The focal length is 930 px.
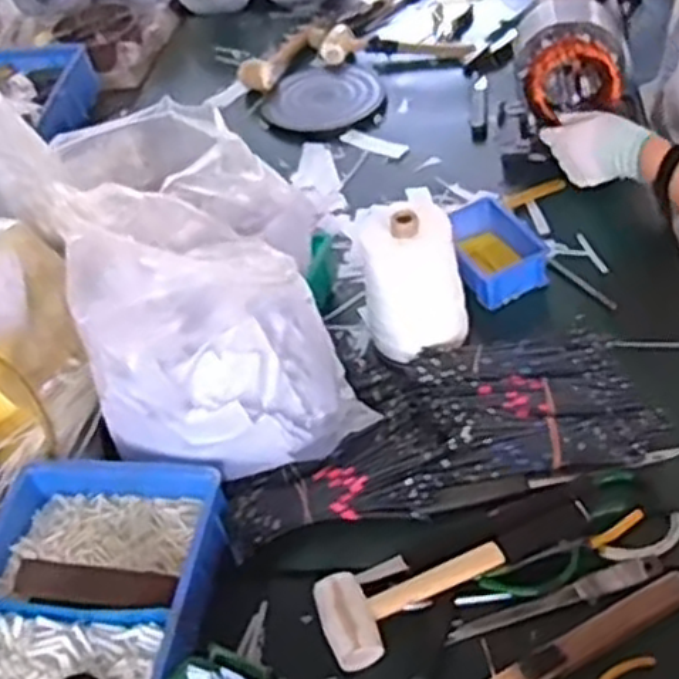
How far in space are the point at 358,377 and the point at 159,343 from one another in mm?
238

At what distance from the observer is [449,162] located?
53.65 inches

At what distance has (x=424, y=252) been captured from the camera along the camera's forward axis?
1006 millimetres

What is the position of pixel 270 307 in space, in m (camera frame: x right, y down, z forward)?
(-0.062, -0.029, 0.880)

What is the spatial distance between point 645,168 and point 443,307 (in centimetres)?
34.5

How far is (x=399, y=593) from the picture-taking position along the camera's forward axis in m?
0.833

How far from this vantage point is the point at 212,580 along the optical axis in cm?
89.6

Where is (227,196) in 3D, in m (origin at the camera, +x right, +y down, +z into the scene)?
(-0.108, -0.140, 0.949)

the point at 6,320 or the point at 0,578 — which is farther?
the point at 6,320

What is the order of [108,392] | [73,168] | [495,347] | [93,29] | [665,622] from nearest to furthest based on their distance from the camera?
[665,622], [108,392], [495,347], [73,168], [93,29]

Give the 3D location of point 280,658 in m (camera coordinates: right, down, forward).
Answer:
(-0.053, 0.288, 0.840)

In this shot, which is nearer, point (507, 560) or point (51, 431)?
point (507, 560)

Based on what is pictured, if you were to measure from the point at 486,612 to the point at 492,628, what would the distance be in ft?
0.094

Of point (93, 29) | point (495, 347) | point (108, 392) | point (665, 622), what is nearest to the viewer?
point (665, 622)

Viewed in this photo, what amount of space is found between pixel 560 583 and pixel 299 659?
0.804ft

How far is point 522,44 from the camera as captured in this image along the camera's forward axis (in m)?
1.273

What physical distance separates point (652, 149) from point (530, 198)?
0.581ft

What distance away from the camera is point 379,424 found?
968mm

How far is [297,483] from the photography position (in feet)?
3.034

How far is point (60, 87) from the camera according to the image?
5.013 feet

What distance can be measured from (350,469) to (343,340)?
0.234 meters

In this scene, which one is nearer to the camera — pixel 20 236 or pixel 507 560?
pixel 507 560

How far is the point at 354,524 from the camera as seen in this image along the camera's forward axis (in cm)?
92.0
